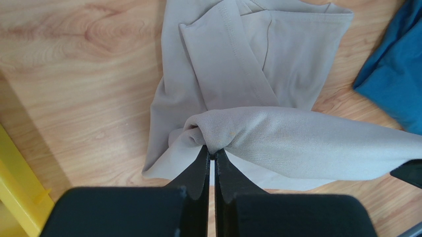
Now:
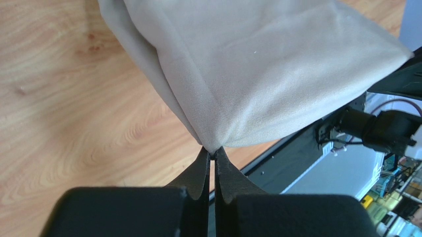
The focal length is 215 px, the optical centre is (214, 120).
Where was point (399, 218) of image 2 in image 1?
out of view
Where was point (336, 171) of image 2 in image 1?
out of view
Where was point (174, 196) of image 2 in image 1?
on the gripper
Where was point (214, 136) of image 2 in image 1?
moved
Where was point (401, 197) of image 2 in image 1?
out of view
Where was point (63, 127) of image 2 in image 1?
out of view
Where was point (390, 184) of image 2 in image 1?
out of view
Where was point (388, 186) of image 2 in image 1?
out of view
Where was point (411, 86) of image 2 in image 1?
moved
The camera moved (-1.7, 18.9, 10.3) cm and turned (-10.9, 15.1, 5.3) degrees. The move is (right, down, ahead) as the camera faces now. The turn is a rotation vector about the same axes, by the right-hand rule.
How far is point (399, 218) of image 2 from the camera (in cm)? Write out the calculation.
Match in image 1: out of view, so can't triangulate
Depth by eye ≈ 320.8 cm
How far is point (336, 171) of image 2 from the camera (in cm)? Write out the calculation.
Match in image 1: out of view, so can't triangulate
Depth by eye ≈ 63.4 cm
